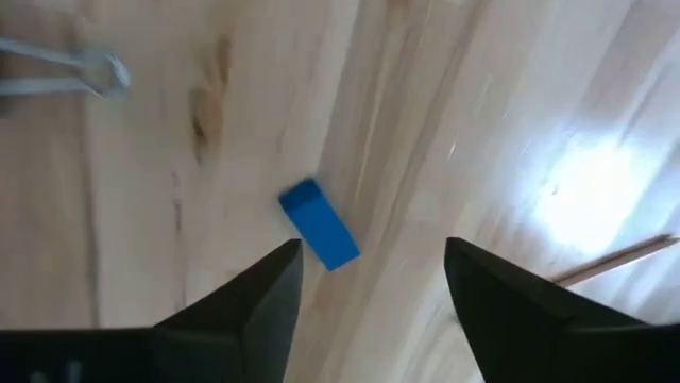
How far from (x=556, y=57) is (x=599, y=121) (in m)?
0.06

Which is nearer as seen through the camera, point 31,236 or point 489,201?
point 31,236

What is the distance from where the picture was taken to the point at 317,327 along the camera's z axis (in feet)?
0.70

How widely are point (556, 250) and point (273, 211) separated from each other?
20.3 cm

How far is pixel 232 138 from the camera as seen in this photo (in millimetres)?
144

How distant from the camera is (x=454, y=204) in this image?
0.20 m

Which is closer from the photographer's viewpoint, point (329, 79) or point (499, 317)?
point (499, 317)

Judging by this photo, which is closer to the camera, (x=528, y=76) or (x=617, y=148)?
(x=528, y=76)

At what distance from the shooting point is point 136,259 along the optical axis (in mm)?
158

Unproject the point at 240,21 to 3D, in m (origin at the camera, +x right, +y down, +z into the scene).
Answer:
(-0.038, -0.061, 0.125)

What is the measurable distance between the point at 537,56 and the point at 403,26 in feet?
0.24

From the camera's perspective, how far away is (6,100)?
11.7cm

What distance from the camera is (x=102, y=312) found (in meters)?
0.17

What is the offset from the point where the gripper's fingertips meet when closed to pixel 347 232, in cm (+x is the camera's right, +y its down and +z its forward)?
(-0.9, 0.3, 7.2)

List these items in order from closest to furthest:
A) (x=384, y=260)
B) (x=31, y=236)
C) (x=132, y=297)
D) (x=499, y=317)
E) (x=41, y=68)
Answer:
(x=499, y=317) → (x=41, y=68) → (x=31, y=236) → (x=132, y=297) → (x=384, y=260)

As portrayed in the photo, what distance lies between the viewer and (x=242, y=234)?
6.58 inches

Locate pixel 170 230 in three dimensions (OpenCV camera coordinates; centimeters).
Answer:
(-7.9, 1.8, 15.6)

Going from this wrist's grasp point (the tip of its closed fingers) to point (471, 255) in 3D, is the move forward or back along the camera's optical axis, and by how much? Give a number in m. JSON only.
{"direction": "back", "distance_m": 0.019}

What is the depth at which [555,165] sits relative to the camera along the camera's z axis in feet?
0.67

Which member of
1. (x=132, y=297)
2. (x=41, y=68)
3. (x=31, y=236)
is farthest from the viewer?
(x=132, y=297)

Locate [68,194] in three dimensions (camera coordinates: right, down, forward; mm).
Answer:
(-110, 1, 136)

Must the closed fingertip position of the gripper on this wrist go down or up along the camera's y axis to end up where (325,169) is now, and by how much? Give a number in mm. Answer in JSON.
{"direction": "up", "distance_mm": 29}

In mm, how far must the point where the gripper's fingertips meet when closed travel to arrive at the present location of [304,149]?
66

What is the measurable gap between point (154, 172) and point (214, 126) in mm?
32

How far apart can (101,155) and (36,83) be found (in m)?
0.03

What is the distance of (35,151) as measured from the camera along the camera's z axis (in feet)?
0.41

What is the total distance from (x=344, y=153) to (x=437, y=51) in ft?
0.20
